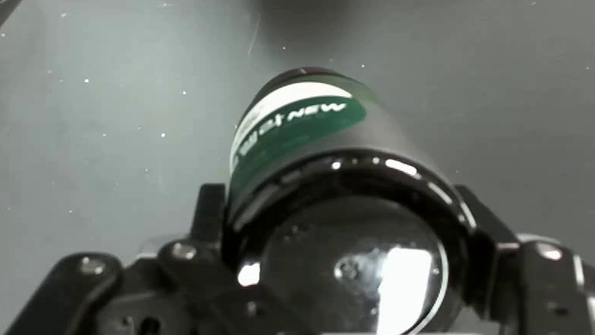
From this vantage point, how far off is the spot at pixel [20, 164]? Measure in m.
0.340 m
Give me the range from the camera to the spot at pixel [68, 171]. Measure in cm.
34.7 cm
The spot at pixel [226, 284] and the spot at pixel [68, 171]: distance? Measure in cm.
27.7 cm
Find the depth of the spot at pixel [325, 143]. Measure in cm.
14.0 cm
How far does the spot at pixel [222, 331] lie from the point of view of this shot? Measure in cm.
9.3 cm
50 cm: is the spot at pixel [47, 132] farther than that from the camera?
nope
